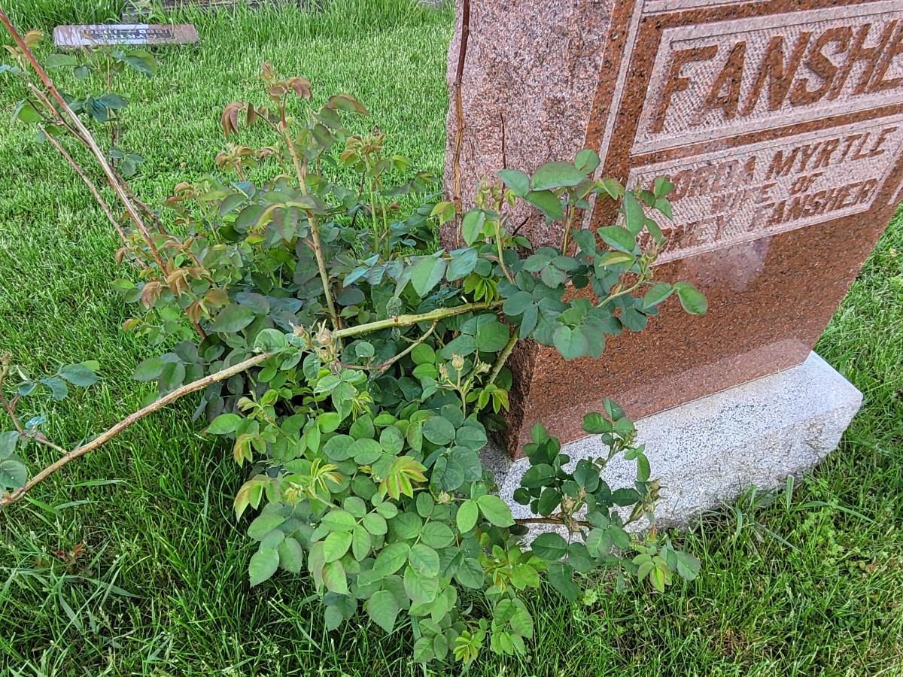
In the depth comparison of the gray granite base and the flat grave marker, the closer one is the gray granite base.
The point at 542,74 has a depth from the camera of 1.52 meters.
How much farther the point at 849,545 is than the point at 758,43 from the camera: 0.47 meters.
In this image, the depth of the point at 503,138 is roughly 1.65 meters.
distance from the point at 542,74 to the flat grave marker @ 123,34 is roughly 2.63 meters
